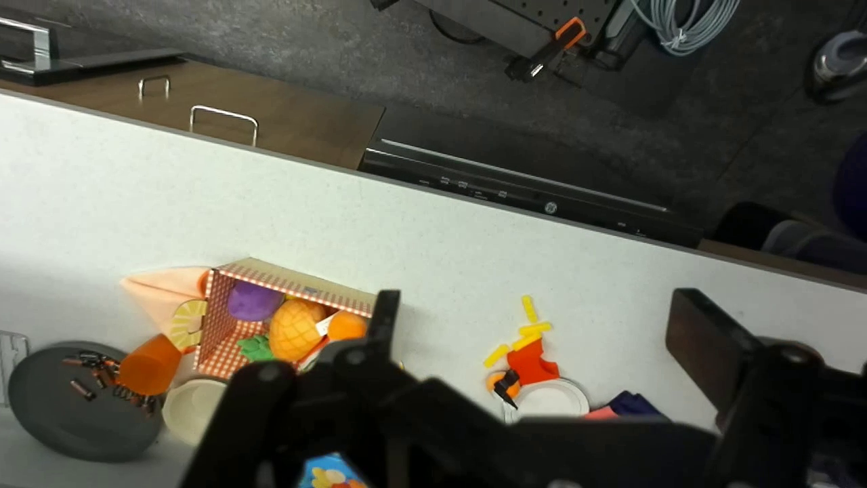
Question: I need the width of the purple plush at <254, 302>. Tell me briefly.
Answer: The true width of the purple plush at <254, 302> is 2.9 in.

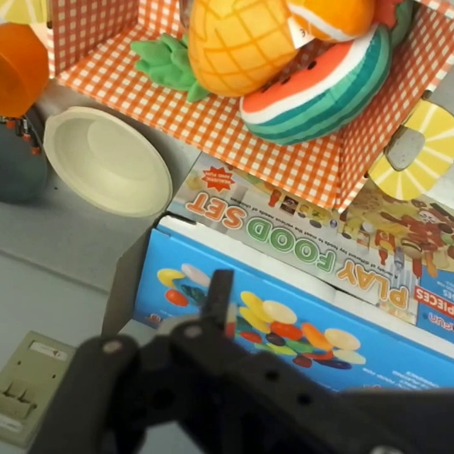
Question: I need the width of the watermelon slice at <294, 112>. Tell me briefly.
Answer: The true width of the watermelon slice at <294, 112> is 1.8 in.

